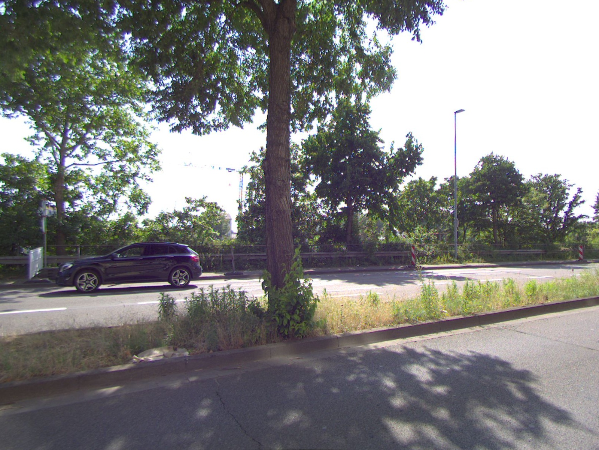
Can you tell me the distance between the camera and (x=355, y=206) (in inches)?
965

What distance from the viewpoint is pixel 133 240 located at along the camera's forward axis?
17528 mm

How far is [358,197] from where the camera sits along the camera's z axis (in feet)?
80.8

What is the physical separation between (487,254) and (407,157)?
991cm

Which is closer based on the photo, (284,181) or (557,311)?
(284,181)

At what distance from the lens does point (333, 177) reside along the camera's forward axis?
72.1 feet

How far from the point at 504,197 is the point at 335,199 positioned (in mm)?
13180

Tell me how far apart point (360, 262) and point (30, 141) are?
18787mm

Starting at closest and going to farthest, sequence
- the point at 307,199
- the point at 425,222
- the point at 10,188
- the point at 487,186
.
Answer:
the point at 10,188
the point at 307,199
the point at 487,186
the point at 425,222

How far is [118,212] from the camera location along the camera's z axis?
1825 cm

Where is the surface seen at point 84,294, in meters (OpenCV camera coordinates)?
(-5.48, 1.70, 9.50)

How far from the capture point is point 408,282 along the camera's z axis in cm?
1191

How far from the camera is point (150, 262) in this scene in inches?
476

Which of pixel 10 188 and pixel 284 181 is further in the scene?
pixel 10 188

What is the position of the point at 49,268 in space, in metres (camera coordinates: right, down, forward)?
(-9.58, 1.60, 14.32)

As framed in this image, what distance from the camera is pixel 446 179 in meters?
33.6

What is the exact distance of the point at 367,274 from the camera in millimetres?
14807

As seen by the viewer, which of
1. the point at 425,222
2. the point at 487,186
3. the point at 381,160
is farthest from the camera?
the point at 425,222

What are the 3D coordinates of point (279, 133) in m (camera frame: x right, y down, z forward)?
(-0.32, -1.40, 5.94)

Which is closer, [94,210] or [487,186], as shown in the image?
[94,210]

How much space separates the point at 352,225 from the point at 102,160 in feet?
49.0

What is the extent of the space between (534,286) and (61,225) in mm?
18215

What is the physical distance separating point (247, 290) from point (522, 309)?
6.48 meters
